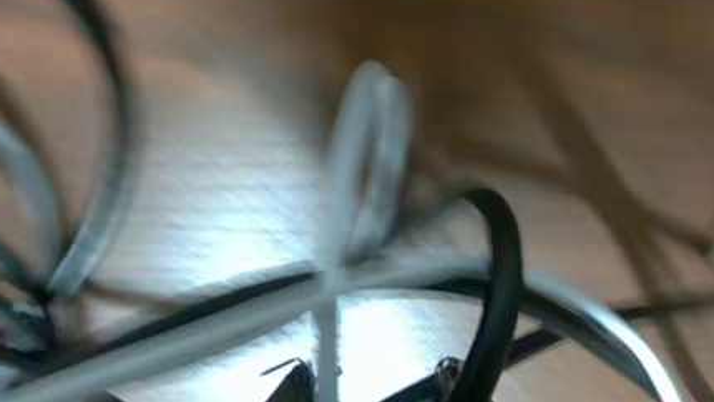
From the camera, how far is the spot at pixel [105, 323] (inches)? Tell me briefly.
The spot at pixel [105, 323] has a depth from the camera of 5.6 in.

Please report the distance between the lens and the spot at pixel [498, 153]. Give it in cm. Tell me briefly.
The distance between the lens and the spot at pixel [498, 153] is 12.4 cm.

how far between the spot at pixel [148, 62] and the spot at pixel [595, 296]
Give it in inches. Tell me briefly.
From the spot at pixel [148, 62] to the spot at pixel [595, 296] it is 4.7 in.

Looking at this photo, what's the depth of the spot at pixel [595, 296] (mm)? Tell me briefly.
The spot at pixel [595, 296] is at a depth of 133 mm.

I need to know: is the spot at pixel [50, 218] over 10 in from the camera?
No

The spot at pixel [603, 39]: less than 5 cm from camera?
No

